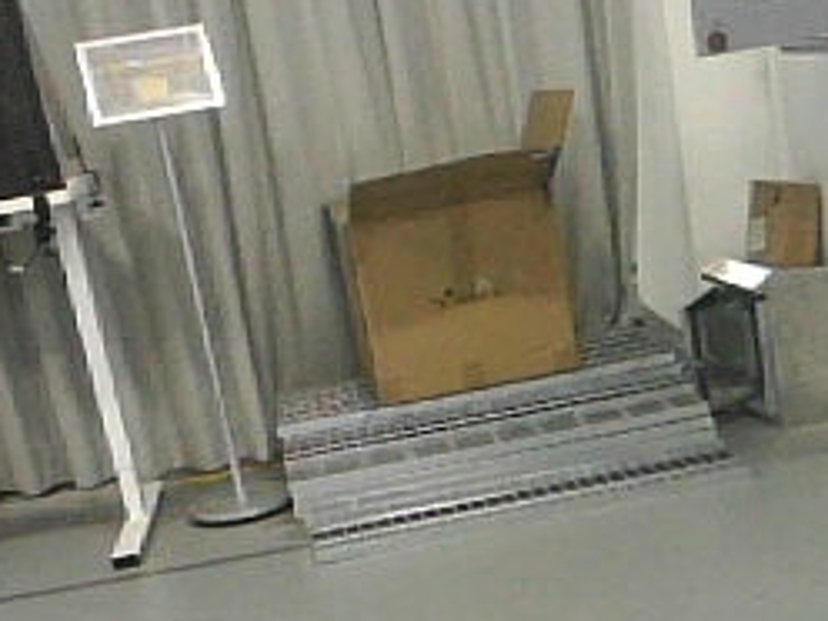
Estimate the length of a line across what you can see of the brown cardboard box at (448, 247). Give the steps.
True span ≈ 50.9 cm
Opposite edges: (348, 250), (565, 244)
Span in pixels = √((565 − 348)² + (250 − 244)²) = 217 px
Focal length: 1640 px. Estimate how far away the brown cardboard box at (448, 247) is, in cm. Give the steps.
Distance from the camera = focal length × true span ÷ span in pixels = 1640 × 50.9 ÷ 217 = 384.7 cm
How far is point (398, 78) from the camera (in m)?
4.327
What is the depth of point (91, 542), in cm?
397.3
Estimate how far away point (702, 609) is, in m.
2.890
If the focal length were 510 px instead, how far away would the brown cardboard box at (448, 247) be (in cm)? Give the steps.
Distance from the camera = focal length × true span ÷ span in pixels = 510 × 50.9 ÷ 217 = 119.6 cm
